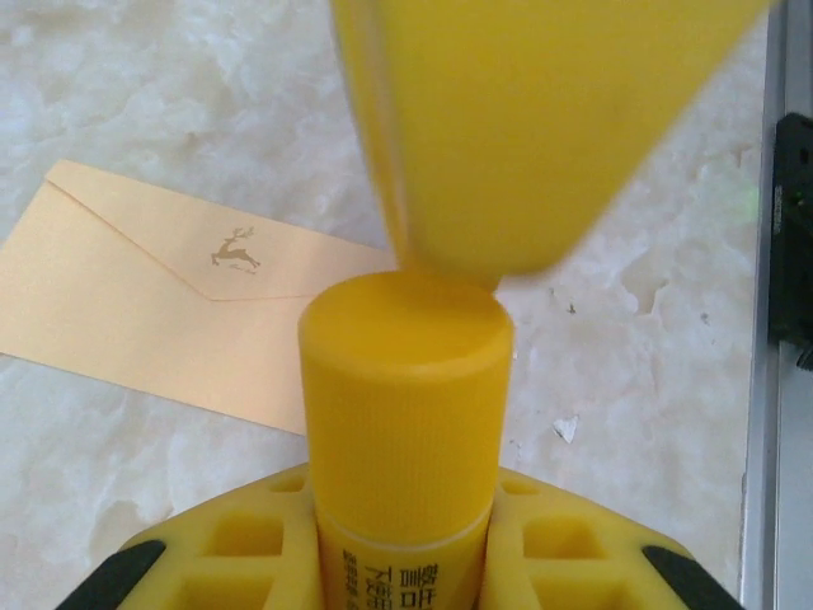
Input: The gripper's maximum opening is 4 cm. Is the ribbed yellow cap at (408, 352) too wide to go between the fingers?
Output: Nope
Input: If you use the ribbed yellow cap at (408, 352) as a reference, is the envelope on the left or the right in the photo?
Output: Left
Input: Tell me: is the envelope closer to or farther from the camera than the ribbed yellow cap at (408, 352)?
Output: Farther
